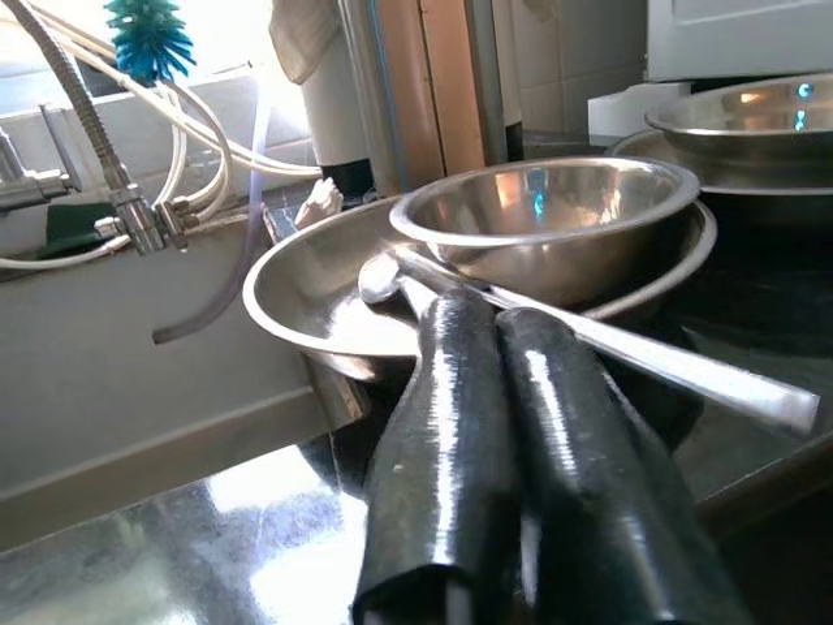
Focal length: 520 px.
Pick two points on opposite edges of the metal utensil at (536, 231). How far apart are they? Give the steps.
Physical span ≈ 9.1 cm
Opposite edges: (402, 231), (651, 231)
Apparent span = 651 - 402 = 249 px
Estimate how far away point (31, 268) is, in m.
0.477
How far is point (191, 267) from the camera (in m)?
0.539
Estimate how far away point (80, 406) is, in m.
0.554
